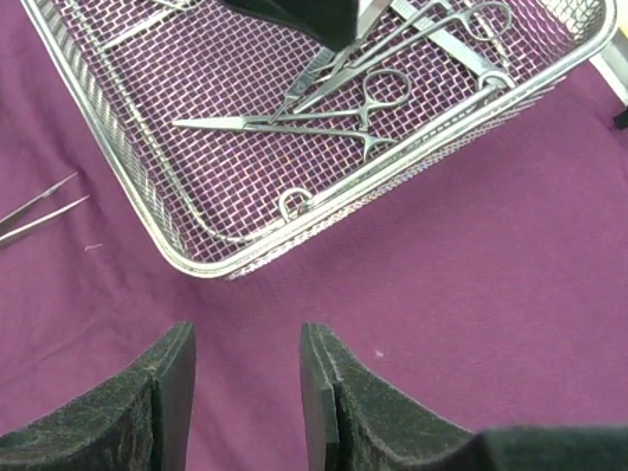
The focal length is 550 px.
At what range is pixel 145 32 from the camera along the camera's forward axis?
34.5 cm

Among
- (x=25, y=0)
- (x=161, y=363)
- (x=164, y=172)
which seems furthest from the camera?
(x=164, y=172)

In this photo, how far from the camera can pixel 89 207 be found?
12.54 inches

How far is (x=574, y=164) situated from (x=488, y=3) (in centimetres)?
10.9

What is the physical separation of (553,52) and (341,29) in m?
0.147

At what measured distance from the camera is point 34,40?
34.1 cm

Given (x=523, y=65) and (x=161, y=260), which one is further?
(x=523, y=65)

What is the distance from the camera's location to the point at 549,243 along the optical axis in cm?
32.0

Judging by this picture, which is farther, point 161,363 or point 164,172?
point 164,172

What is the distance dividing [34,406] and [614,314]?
0.330 metres

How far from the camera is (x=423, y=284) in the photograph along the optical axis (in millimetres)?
314

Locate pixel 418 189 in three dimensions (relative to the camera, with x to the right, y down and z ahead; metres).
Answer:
(0.060, -0.026, 0.326)

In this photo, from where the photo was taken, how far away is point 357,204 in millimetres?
287

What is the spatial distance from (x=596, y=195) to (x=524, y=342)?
0.096m

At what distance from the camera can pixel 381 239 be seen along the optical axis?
0.319 metres

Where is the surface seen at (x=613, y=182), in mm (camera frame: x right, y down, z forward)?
(171, -30, 328)

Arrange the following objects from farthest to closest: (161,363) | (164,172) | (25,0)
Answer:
1. (164,172)
2. (25,0)
3. (161,363)

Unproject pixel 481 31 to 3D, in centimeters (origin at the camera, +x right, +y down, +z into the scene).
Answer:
(10.0, -12.2, 34.3)

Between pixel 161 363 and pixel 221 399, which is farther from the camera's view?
pixel 221 399

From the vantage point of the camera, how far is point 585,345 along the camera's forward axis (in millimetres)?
307

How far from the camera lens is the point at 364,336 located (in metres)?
0.307

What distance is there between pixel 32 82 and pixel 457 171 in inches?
10.51

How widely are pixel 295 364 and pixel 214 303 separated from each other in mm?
57
